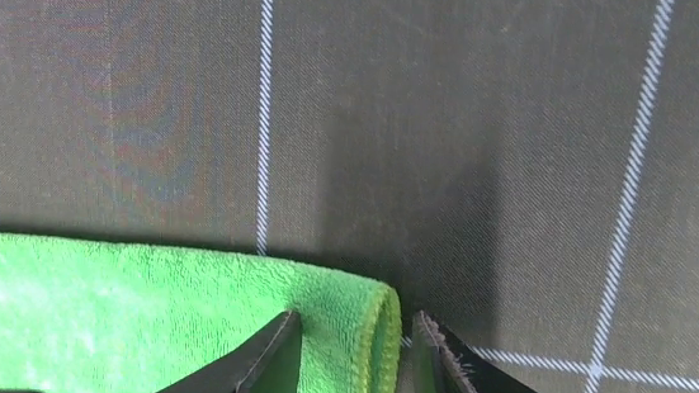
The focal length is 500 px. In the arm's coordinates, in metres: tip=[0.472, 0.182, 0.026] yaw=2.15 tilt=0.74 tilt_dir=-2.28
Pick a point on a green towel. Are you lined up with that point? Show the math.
Green towel: pixel (95, 325)
Spot straight below the gripper: (354, 326)
Error right in the picture ≈ -0.097 m
Error up in the picture ≈ -0.007 m
Picture right, in the arm's axes = (cos(yaw), sin(yaw)) = (cos(2.15), sin(2.15)) = (-0.547, 0.837)
Picture up, in the arm's axes = (-sin(yaw), cos(yaw)) = (-0.837, -0.547)
Move = error right × picture right + error up × picture up = -0.097 × (-0.547, 0.837) + (-0.007) × (-0.837, -0.547) = (0.059, -0.077) m
Goal = tip + move = (0.472, 0.182) + (0.059, -0.077) = (0.531, 0.105) m
Length of the move = √(0.059² + (-0.077)²) = 0.097 m
Lined up (within 0.02 m)? 0.097 ≥ 0.02, so no
